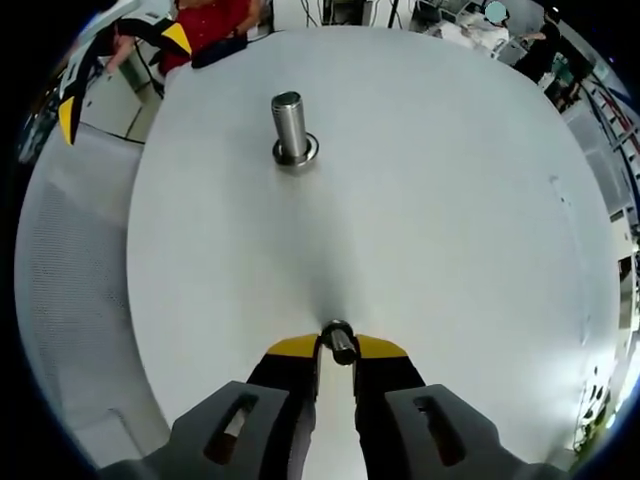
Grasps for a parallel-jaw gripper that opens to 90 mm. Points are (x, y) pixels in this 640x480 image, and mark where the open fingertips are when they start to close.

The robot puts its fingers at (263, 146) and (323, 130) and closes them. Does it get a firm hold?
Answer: Yes

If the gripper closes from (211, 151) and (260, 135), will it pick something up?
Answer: No

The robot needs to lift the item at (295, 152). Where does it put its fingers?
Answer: [[247, 132], [339, 137]]

